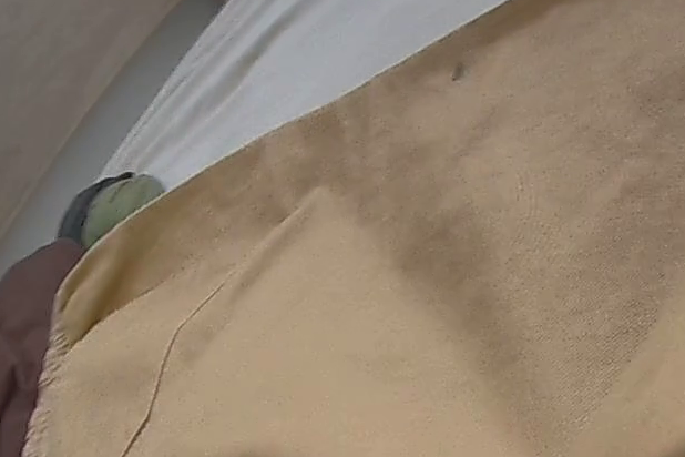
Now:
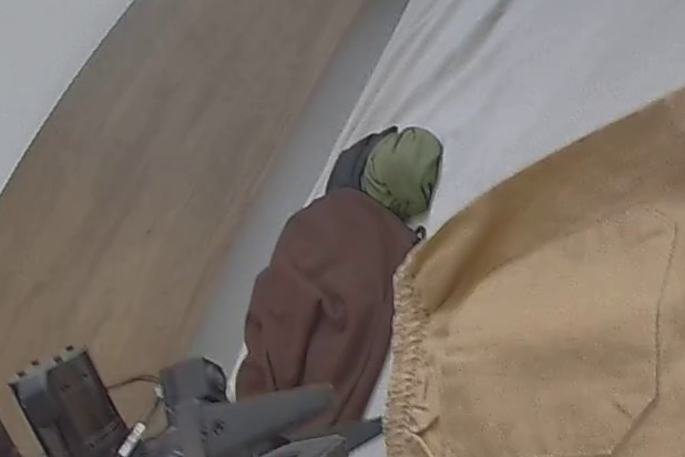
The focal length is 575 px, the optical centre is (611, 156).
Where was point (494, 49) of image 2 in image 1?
[240, 94]
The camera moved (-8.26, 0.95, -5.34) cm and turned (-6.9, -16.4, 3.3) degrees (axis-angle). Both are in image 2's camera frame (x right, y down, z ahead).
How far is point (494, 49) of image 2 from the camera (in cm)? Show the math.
Same point in image 1: (240, 94)
Lens distortion: too large to triangulate
Depth: about 62.8 cm
